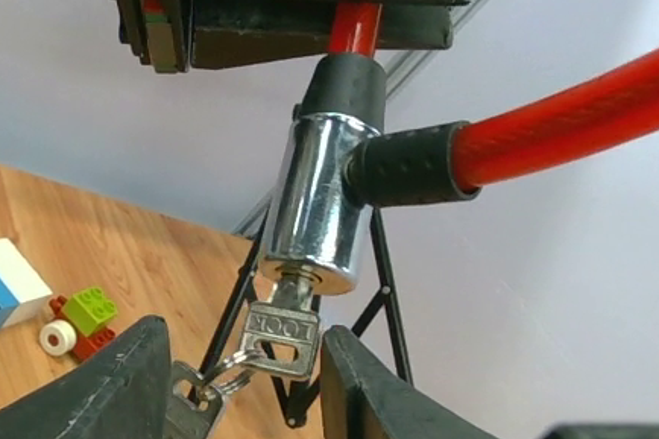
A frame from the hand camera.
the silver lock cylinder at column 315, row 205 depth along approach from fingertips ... 22 millimetres
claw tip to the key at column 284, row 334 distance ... 10 millimetres
